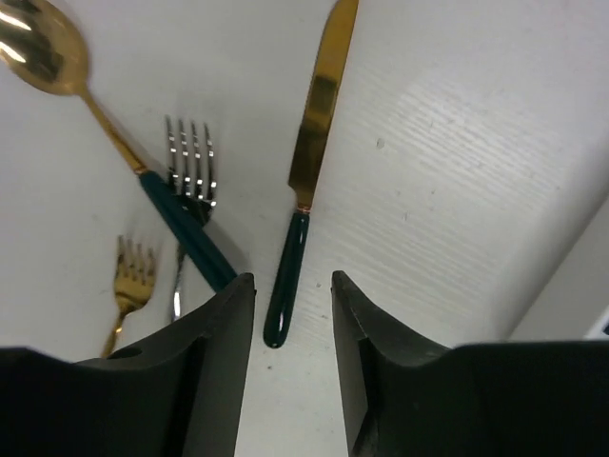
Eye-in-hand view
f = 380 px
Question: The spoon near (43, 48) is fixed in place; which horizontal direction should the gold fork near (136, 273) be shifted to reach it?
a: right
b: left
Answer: b

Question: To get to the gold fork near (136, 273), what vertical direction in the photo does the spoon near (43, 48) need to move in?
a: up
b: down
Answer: b

